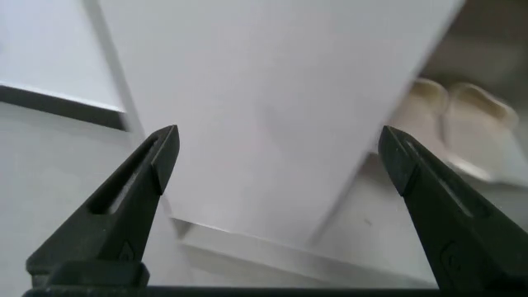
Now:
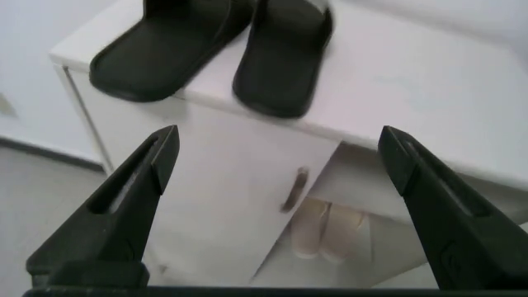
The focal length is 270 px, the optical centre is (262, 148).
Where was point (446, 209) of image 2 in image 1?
on the gripper
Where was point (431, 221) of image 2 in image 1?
on the gripper
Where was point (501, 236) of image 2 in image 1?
on the gripper
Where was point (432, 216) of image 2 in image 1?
on the gripper
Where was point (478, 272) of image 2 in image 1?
on the gripper
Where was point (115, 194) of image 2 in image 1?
on the gripper
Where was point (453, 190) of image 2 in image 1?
on the gripper
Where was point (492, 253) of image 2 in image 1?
on the gripper
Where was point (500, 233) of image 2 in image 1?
on the gripper
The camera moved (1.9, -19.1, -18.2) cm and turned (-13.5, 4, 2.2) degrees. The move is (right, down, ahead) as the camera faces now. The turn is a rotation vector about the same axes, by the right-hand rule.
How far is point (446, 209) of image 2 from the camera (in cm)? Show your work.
Match in image 1: it moves with the camera, so can't triangulate
Estimated depth: about 7.9 cm
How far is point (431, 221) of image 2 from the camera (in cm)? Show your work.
Match in image 1: it moves with the camera, so can't triangulate
Estimated depth: about 8.7 cm
